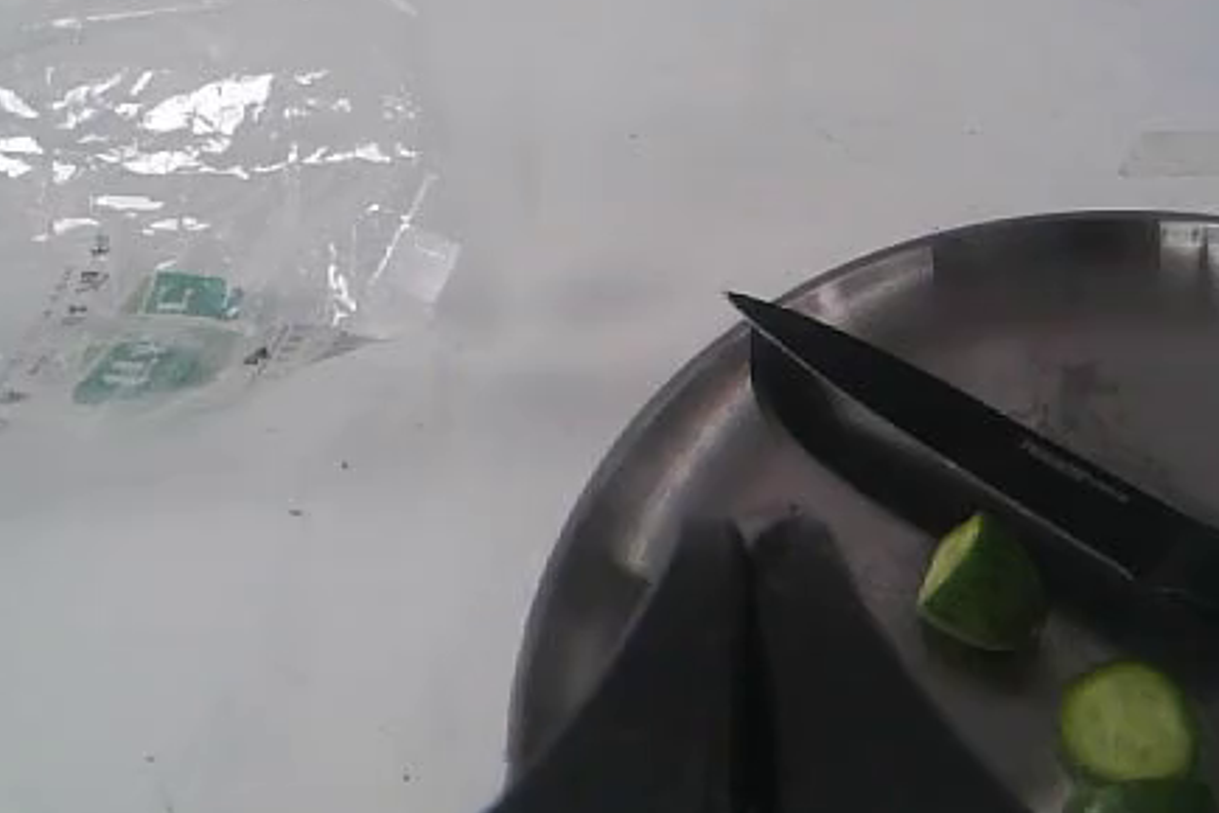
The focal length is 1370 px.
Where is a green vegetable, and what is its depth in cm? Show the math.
Position in the image: (982, 595)
Endpoints: (933, 558), (1043, 613)
Size in the image = √((1043 - 933)² + (613 - 558)²) = 123 px
Actual size ≈ 2.3 cm
Depth = focal length × actual size / size in the image = 1370 × 2.3 / 123 = 25.6 cm
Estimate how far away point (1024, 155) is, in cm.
38.8
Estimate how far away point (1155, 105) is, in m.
0.40
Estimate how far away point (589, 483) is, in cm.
29.7
